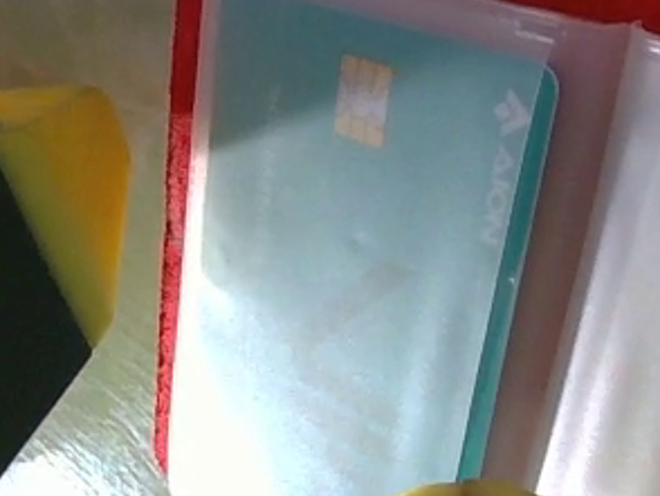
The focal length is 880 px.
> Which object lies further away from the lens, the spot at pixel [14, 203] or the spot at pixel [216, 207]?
spot at pixel [216, 207]
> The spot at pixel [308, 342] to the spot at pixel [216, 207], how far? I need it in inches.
1.0
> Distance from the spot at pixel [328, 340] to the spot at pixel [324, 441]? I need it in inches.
0.7
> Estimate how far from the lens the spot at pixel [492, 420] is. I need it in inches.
4.4
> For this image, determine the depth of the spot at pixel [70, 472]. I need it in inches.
8.1
